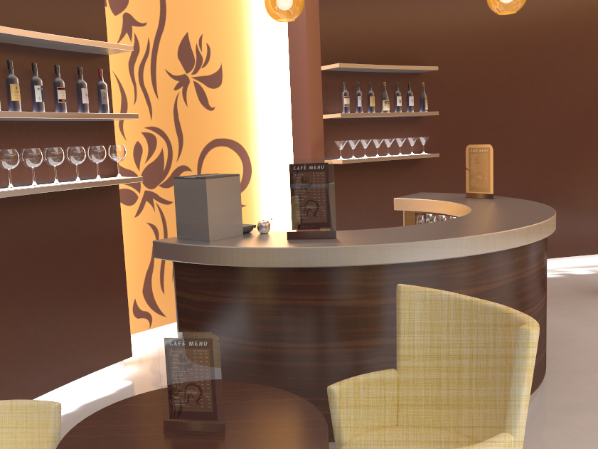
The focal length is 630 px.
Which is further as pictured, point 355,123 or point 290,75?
point 290,75

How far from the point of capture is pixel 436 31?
6.59 m

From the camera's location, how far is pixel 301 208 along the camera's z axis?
3263 millimetres

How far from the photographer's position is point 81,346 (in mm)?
4193

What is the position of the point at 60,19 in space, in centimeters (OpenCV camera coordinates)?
(-151, -130, 397)

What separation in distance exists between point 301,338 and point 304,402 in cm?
89

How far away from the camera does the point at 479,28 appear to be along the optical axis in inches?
268

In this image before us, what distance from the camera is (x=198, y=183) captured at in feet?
10.9

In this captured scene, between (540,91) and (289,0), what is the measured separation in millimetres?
3805

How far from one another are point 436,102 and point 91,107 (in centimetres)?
381

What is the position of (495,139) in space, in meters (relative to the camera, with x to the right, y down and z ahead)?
(2.19, -0.95, 7.03)

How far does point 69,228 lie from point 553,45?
569cm

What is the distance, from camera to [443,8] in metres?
6.59

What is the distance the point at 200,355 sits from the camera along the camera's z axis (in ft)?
6.66

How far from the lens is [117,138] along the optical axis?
17.2 feet

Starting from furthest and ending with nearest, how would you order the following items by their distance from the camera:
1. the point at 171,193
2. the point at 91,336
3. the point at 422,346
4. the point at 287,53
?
the point at 287,53 → the point at 171,193 → the point at 91,336 → the point at 422,346

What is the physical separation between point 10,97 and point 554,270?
604cm

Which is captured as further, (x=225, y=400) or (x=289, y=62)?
(x=289, y=62)

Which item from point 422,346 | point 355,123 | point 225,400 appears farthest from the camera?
point 355,123

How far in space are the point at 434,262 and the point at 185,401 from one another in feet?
5.10

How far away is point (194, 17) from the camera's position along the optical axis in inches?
225

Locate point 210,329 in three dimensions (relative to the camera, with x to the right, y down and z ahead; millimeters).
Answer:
(-465, 555, 3322)

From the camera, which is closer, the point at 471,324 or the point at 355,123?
the point at 471,324
